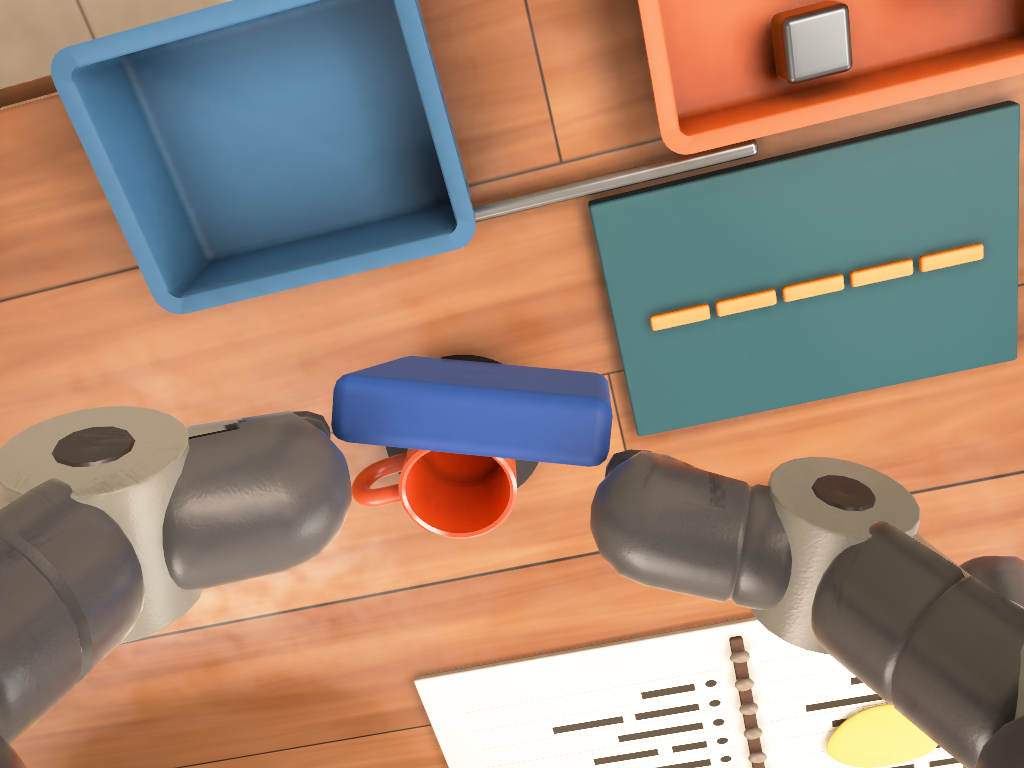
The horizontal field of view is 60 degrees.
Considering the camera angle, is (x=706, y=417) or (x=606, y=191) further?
(x=706, y=417)

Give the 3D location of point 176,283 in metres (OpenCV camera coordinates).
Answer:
(-0.186, -0.056, 0.490)

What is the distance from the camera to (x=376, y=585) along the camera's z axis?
65.4cm

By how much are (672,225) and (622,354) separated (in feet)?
0.284

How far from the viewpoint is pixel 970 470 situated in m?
0.601

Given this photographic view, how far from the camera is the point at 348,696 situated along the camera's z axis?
0.706m

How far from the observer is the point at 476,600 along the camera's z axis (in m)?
0.659

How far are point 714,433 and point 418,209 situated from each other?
245 millimetres

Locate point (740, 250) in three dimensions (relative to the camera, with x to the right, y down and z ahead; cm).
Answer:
(13.5, -7.9, 52.0)

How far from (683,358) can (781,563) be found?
0.435 m

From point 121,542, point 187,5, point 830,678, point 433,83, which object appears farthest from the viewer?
point 187,5

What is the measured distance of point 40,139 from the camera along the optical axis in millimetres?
507

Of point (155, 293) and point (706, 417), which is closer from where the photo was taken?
point (155, 293)

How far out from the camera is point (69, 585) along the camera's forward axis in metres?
0.108

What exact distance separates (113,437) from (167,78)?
0.422m

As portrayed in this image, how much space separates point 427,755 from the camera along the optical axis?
0.736 metres

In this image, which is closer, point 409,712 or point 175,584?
point 175,584

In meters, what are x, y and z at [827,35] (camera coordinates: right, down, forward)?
(0.160, -0.176, 0.447)

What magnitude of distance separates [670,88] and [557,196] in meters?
0.092

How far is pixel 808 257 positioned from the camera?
1.710 ft

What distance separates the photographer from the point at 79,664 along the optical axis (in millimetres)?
111

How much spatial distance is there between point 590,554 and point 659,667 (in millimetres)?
118

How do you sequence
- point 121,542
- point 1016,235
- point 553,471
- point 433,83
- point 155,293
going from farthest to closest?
point 553,471, point 1016,235, point 155,293, point 433,83, point 121,542
